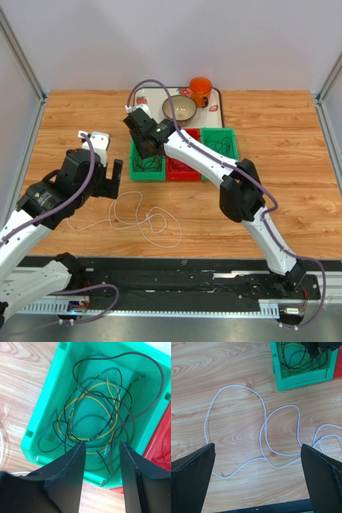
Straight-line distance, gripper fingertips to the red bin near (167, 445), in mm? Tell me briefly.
My estimate: 145 millimetres.
